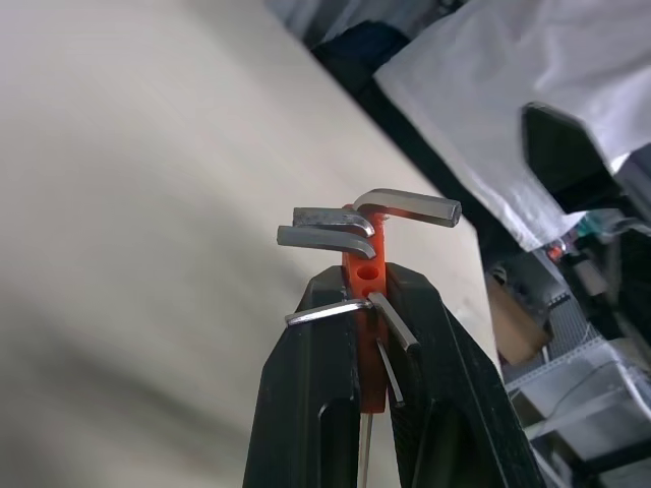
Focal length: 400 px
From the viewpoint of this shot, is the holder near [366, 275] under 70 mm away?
no
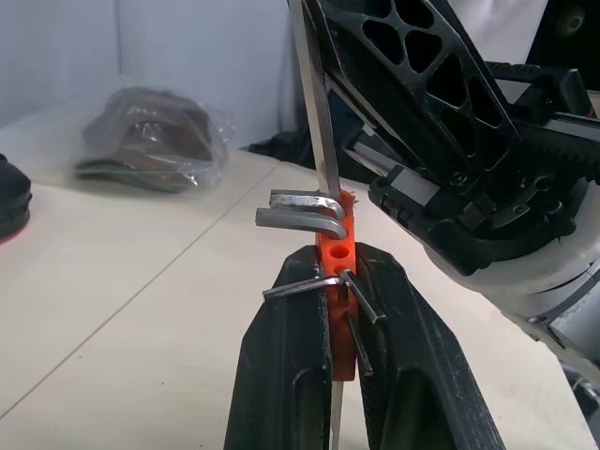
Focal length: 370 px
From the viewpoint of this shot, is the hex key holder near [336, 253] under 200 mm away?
yes
